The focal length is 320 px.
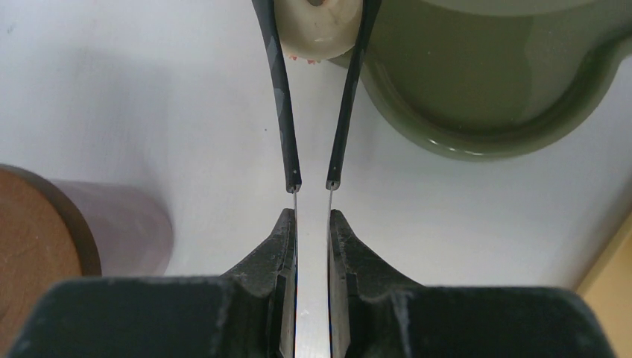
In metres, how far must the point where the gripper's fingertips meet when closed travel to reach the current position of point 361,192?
0.079

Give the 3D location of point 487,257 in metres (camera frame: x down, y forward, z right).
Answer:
(0.053, 0.217, 0.114)

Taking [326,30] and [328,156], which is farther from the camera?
[328,156]

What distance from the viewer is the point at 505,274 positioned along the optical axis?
216 mm

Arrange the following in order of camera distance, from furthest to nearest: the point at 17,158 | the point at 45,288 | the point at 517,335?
the point at 17,158
the point at 45,288
the point at 517,335

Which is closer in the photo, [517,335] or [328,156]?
[517,335]

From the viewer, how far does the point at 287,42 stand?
16.0 centimetres

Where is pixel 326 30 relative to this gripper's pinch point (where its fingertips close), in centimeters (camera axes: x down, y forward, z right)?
(-8.9, 0.6, 0.5)

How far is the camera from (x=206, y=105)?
0.227 m

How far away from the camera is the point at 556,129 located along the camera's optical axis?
202 mm

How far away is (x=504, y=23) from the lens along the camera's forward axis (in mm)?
212

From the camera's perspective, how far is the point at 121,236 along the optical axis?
167 mm

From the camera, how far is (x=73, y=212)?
136 millimetres

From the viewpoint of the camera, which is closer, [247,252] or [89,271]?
[89,271]

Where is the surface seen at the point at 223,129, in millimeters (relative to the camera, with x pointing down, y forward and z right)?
(-35, 227, -67)

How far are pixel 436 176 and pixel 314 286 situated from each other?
113 mm

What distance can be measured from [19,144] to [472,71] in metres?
0.326

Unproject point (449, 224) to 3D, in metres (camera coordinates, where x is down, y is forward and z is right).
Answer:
(0.031, 0.218, 0.089)

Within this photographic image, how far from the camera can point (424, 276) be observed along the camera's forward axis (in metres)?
0.219

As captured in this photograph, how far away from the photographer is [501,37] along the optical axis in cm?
21.1

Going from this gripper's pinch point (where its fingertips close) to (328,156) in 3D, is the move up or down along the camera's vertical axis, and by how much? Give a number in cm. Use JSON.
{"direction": "up", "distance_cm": 3.2}

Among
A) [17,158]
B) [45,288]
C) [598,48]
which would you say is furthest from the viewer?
[17,158]

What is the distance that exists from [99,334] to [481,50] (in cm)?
24.3

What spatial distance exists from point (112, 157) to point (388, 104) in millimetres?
199

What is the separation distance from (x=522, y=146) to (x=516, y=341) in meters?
0.209

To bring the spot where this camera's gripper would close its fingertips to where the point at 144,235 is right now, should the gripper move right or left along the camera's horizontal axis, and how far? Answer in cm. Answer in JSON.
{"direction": "left", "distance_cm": 10.4}

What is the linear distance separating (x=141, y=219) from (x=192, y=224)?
0.122ft
